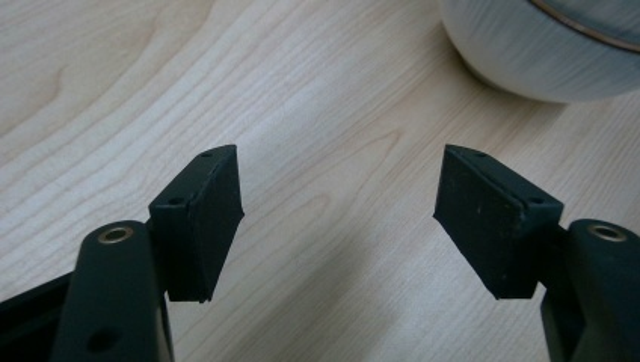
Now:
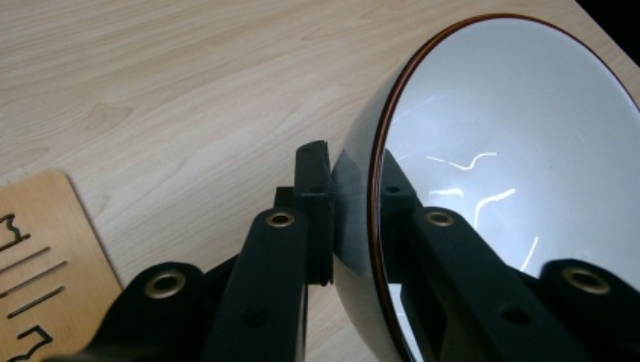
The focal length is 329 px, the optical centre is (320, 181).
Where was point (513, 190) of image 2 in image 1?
out of view
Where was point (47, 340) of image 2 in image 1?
out of view
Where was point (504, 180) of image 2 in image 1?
out of view
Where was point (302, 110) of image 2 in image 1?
out of view
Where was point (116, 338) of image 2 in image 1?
on the gripper
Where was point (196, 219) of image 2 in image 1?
out of view
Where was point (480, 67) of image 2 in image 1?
out of view
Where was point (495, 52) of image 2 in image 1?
out of view
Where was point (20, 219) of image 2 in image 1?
out of view
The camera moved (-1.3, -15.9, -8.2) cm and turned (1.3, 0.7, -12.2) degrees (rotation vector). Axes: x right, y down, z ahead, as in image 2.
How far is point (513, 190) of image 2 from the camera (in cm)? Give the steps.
Same point in image 1: out of view, so can't triangulate
Estimated depth ≈ 16.6 cm
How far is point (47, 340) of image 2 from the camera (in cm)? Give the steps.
Same point in image 1: out of view, so can't triangulate
Estimated depth ≈ 21.2 cm
